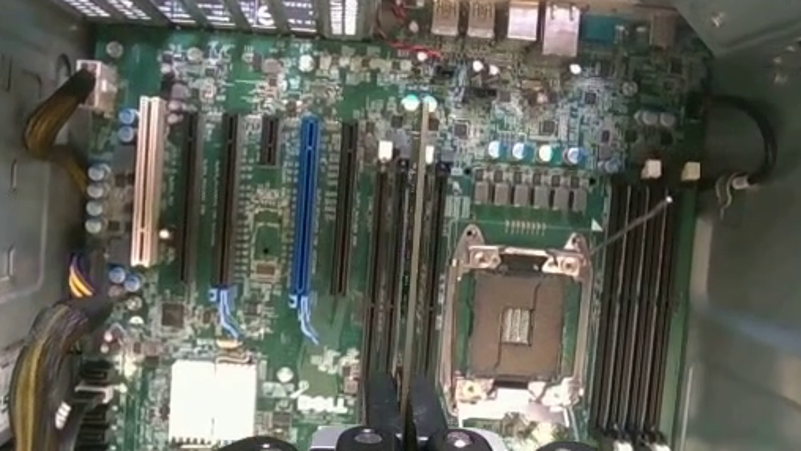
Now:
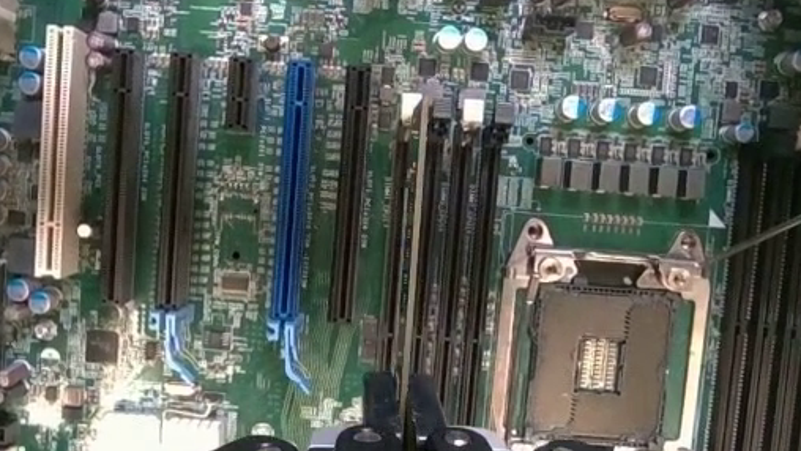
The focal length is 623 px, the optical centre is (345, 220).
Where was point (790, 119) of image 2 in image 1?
[644, 156]
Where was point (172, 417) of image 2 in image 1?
[222, 362]
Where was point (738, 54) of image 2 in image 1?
[610, 111]
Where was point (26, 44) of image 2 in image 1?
[123, 107]
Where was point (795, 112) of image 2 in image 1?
[648, 151]
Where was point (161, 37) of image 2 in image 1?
[214, 101]
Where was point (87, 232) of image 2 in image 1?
[166, 235]
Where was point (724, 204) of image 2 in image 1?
[602, 214]
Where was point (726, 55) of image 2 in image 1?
[601, 112]
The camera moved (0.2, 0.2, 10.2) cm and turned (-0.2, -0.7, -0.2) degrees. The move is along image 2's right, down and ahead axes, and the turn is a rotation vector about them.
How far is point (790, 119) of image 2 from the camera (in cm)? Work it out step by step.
Same point in image 1: (644, 156)
Lens distortion: small
Corrected for the turn = (644, 156) rotated by (0.2, 0.7, 0.2) degrees = (654, 154)
Disparity in x = 654 - 790 = -136 px
Pixels from centre = 654 - 345 = 309 px
Depth = (focal length * move right - pixels from centre * move ahead) / disparity = (623 * 0.2 - 309 * 10.2) / (-136) = (124.6 - 3151.8) / (-136) = -3027.2 / (-136) = 22.3 cm
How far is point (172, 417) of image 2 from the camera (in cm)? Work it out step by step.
Same point in image 1: (222, 362)
Lens distortion: small
Corrected for the turn = (222, 362) rotated by (0.2, 0.7, 0.2) degrees = (229, 359)
Disparity in y = 359 - 417 = -58 px
Pixels from centre = 359 - 220 = 139 px
Depth = (focal length * move down - pixels from centre * move ahead) / disparity = (623 * 0.2 - 139 * 10.2) / (-58) = (124.6 - 1417.8) / (-58) = -1293.2 / (-58) = 22.3 cm
